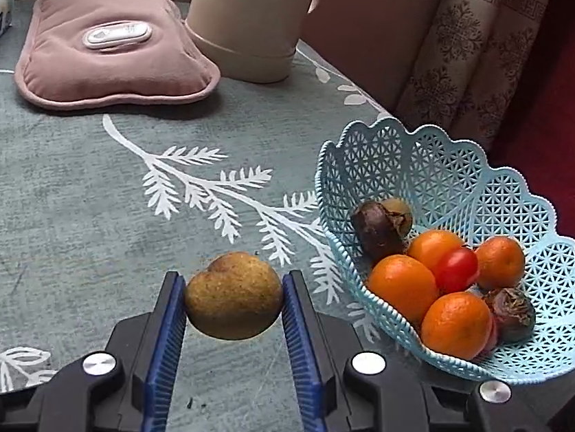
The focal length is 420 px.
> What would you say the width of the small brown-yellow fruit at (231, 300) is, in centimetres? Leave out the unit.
2.7
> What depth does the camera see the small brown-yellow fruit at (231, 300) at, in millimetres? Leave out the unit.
110
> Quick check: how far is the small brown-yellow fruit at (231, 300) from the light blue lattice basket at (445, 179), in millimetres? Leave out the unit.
268
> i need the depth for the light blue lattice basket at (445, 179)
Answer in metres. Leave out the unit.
0.313
